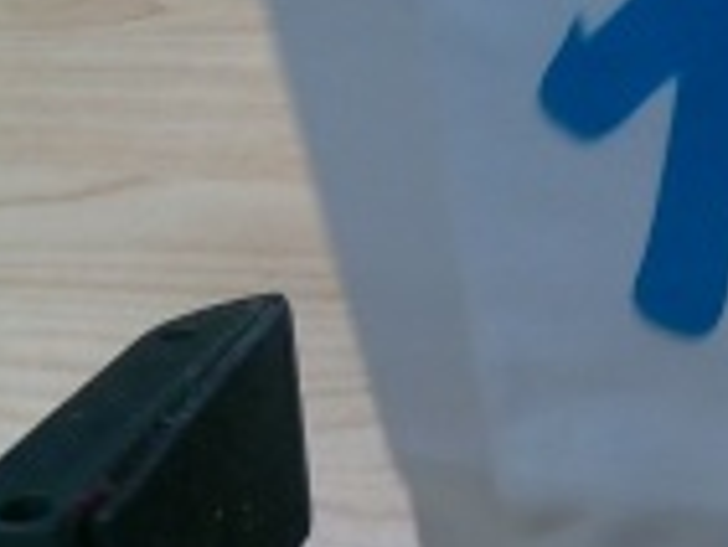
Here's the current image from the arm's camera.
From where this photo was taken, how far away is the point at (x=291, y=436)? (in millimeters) I'd estimate 106 mm.
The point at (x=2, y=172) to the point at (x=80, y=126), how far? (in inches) Close to 0.7 in.
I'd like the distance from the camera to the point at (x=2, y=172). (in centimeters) Maybe 25.7 cm.
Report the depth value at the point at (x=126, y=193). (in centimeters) I'd say 24.6 cm.
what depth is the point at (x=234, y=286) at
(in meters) That's 0.222 m.
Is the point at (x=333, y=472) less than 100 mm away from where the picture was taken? No
